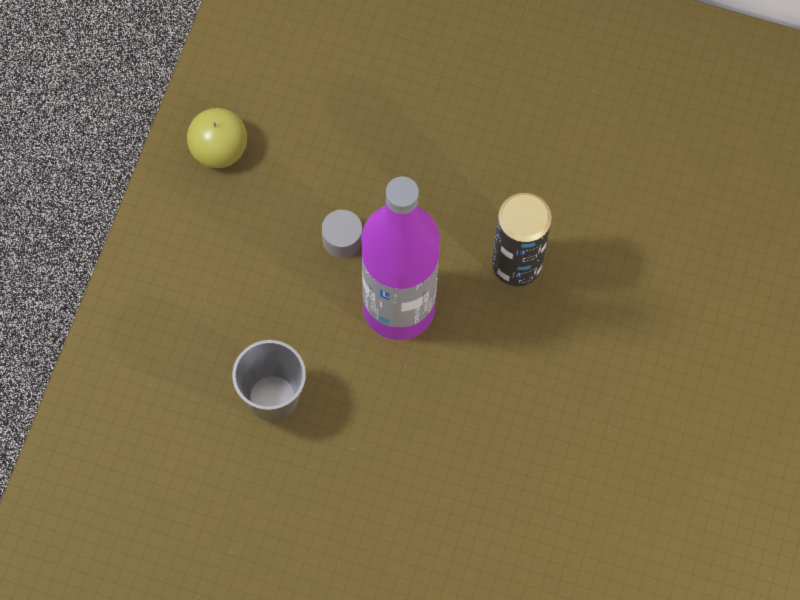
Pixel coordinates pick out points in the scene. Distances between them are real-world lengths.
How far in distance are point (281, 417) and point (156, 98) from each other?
46.34 inches

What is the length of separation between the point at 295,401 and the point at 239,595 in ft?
0.66

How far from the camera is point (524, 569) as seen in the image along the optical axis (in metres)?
2.10

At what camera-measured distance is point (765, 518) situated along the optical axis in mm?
2120

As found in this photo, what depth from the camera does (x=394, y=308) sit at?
2.10 meters

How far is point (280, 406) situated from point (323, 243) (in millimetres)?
219

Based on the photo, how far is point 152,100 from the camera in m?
3.20

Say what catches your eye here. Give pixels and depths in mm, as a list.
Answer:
- cylinder [342, 233]: 2191 mm
- can [521, 239]: 2083 mm

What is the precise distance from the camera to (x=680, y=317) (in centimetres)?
219.6

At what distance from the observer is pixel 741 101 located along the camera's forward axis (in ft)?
7.50

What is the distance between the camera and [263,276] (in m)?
2.21

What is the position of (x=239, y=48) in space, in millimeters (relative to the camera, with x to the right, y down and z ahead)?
(-177, -277, 2302)

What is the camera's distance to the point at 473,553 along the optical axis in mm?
2104

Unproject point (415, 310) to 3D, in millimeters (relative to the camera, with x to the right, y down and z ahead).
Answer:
(16, 11, 2109)

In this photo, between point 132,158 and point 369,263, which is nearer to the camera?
point 369,263

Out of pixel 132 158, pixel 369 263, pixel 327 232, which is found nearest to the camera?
pixel 369 263

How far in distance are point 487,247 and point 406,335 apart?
0.446ft

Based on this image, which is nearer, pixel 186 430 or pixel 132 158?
pixel 186 430
